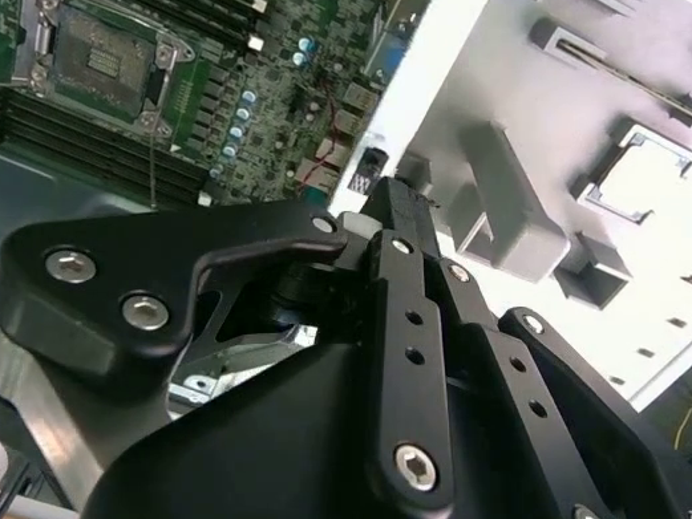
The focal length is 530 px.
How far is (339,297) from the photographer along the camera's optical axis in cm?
11.2

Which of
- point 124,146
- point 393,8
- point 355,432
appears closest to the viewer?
point 355,432

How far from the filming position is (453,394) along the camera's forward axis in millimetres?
90

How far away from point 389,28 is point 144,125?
208 millimetres

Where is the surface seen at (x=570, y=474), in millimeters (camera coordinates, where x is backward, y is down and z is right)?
(-73, 30, 31)

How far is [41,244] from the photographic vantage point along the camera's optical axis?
74 millimetres

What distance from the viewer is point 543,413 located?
0.09 m

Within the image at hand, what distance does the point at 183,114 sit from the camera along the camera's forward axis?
346 mm

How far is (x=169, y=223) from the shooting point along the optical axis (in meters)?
0.09

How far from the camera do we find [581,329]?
45.3 centimetres

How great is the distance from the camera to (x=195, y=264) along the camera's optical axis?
0.09 metres

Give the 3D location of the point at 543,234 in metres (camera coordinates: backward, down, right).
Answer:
(-0.238, -0.012, 0.091)

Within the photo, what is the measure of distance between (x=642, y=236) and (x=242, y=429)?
15.99 inches

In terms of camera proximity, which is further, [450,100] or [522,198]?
[450,100]

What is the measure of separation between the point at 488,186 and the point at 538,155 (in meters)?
0.07

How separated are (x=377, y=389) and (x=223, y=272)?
0.116 ft

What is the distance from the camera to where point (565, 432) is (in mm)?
82

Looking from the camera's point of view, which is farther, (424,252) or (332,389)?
(424,252)

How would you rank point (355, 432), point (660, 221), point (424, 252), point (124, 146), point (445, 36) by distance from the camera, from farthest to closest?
point (660, 221)
point (124, 146)
point (445, 36)
point (424, 252)
point (355, 432)

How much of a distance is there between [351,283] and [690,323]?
446 millimetres

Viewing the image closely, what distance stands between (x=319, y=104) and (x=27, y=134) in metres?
0.20

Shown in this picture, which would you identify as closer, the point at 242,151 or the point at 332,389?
the point at 332,389

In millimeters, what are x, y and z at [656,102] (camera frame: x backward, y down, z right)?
(-334, -103, 205)
